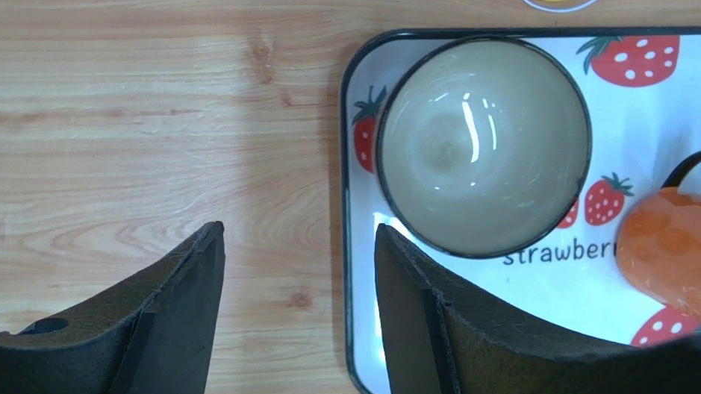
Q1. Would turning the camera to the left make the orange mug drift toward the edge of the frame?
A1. yes

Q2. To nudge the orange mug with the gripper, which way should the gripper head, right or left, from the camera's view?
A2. right

